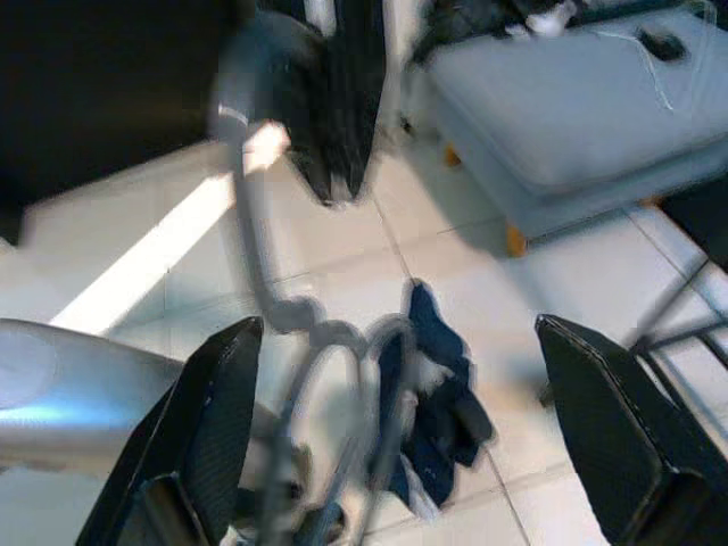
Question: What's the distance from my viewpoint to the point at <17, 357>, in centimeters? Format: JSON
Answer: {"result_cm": 25.5}

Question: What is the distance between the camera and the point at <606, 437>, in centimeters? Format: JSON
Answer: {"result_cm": 8.0}

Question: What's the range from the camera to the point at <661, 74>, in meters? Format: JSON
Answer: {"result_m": 0.802}

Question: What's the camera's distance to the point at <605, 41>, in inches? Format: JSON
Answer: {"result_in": 33.2}

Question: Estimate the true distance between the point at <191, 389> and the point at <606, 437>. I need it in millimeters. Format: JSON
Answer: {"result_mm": 74}

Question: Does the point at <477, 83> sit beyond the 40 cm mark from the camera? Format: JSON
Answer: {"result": true}

